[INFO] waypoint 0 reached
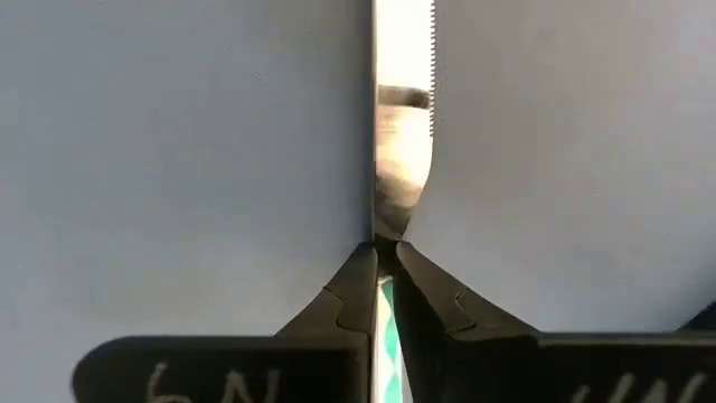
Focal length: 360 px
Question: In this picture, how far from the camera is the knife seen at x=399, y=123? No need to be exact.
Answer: 9 cm.

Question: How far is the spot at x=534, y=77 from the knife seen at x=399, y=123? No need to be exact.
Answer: 4 cm.

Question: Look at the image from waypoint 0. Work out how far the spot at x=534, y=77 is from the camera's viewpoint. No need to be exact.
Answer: 9 cm.

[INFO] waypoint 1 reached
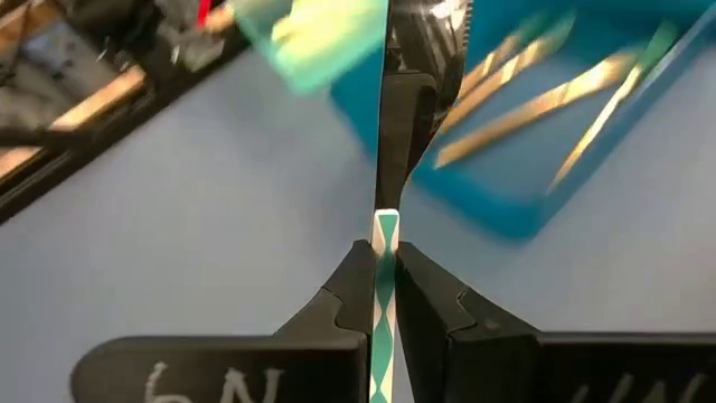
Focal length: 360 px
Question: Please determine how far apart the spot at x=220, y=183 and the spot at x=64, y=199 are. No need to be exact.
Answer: 24 cm.

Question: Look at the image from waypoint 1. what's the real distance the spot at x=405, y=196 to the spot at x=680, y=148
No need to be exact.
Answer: 19 cm.

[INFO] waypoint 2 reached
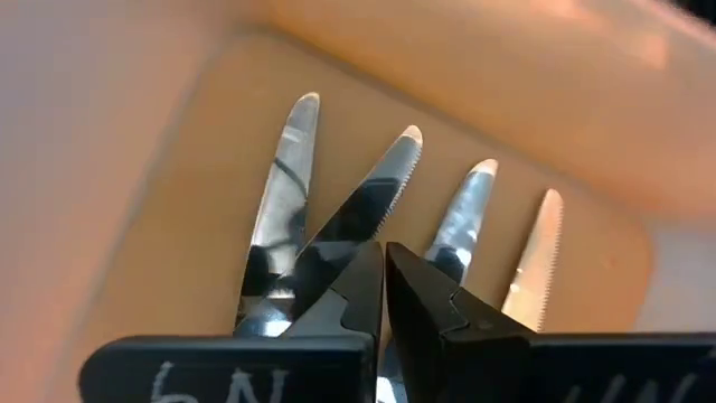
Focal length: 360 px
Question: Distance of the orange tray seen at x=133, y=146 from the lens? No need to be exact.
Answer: 11 cm.

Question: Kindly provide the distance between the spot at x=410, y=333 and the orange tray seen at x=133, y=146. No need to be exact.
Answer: 9 cm.

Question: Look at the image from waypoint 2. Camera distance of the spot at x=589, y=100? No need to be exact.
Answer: 12 cm.

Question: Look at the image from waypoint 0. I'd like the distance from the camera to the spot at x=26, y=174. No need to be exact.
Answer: 9 cm.

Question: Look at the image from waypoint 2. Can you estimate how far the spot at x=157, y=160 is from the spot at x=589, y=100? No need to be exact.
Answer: 14 cm.

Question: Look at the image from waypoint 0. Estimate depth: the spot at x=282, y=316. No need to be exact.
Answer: 12 cm.

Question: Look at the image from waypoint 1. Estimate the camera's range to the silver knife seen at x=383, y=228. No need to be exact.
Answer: 10 cm.

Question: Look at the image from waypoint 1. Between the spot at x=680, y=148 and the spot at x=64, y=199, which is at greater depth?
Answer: The spot at x=64, y=199.

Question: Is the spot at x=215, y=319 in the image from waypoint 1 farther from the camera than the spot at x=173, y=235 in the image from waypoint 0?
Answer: Yes.

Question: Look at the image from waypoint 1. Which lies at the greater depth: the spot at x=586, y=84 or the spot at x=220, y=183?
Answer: The spot at x=220, y=183.

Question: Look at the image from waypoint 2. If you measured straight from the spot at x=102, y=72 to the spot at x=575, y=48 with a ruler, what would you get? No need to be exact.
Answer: 15 cm.

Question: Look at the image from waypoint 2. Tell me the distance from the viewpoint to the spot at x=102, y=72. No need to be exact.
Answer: 11 cm.

